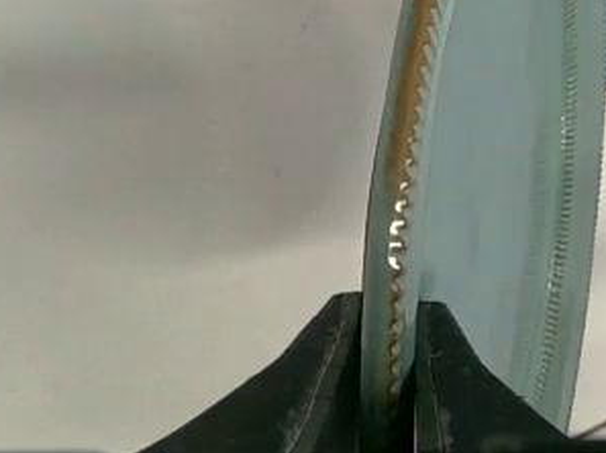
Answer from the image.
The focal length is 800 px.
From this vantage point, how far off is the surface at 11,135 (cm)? about 30.0 cm
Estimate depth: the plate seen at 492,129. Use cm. about 20.8 cm
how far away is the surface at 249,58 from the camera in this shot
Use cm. about 35.2 cm
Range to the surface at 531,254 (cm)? about 23.7 cm
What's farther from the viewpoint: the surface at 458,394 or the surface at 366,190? the surface at 366,190
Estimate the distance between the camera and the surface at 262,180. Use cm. about 36.7 cm
